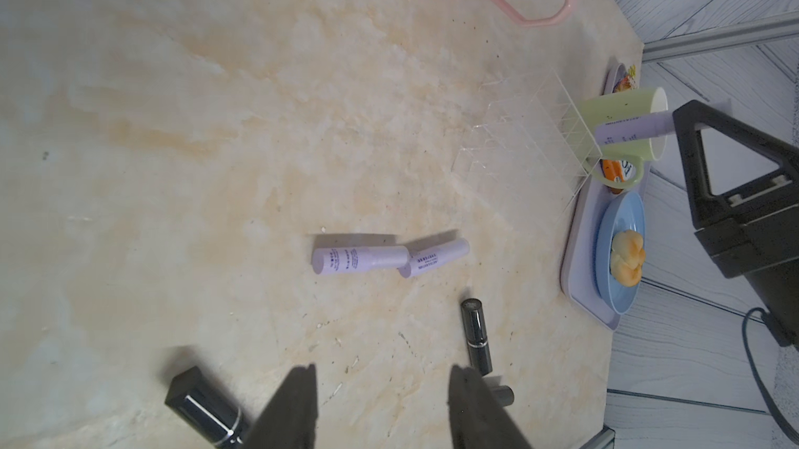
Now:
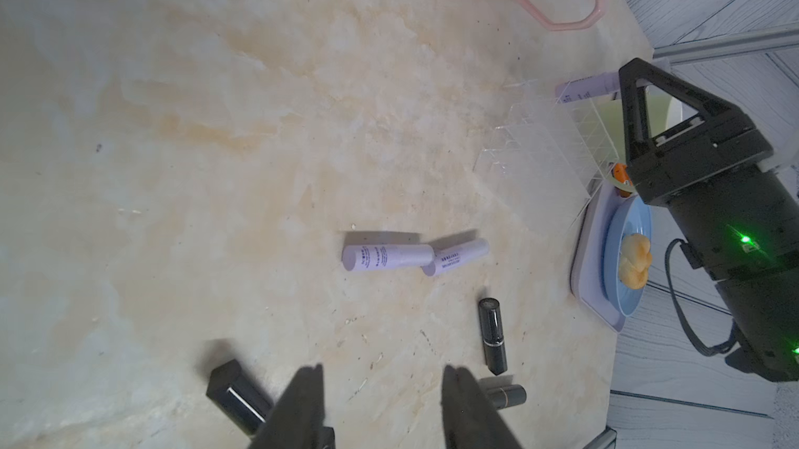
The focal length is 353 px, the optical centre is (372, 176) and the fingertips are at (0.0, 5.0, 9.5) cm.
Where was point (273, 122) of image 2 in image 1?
[233, 126]
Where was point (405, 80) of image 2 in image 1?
[375, 80]
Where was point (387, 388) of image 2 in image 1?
[364, 392]
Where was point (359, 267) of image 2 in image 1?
[328, 270]
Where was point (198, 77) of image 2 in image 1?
[151, 82]
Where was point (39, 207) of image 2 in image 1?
out of view
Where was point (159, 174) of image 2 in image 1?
[111, 180]
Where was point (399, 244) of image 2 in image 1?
[372, 247]
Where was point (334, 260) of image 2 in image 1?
[303, 264]
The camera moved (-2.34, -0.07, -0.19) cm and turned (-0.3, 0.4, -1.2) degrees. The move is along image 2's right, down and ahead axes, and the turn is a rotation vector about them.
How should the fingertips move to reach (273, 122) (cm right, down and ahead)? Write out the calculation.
Same point in image 1: (233, 126)
Lens distortion: small
Corrected for the turn = (233, 126) rotated by (0.3, -0.4, 1.2) degrees = (231, 121)
Parallax in x = 231 - 273 = -42 px
Pixels from centre = 231 - 372 = -141 px
Depth = (focal length × move right - pixels from centre × move ahead) / parallax = (353 × (-2.34) - (-141) × (-0.19)) / (-42) = (-826.02 - 26.79) / (-42) = -852.81 / (-42) = 20.3 cm
Right of the camera ≈ -5.7 cm
Down from the camera ≈ -2.9 cm
Offset = (right, down, depth) - fingertips = (-5.7, -2.9, 20.3) - (0.0, 5.0, 9.5) = (-5.7, -7.9, 10.8) cm
Between the fingers? no
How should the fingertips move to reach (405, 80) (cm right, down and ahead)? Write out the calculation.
Same point in image 1: (375, 80)
Lens distortion: small
Corrected for the turn = (375, 80) rotated by (0.3, -0.4, 1.2) degrees = (375, 78)
Parallax in x = 375 - 405 = -30 px
Pixels from centre = 375 - 372 = 3 px
Depth = (focal length × move right - pixels from centre × move ahead) / parallax = (353 × (-2.34) - 3 × (-0.19)) / (-30) = (-826.02 - (-0.57)) / (-30) = -825.45 / (-30) = 27.5 cm
Right of the camera ≈ 2.6 cm
Down from the camera ≈ -7.0 cm
Offset = (right, down, depth) - fingertips = (2.6, -7.0, 27.5) - (0.0, 5.0, 9.5) = (2.6, -12.0, 18.0) cm
Between the fingers? no
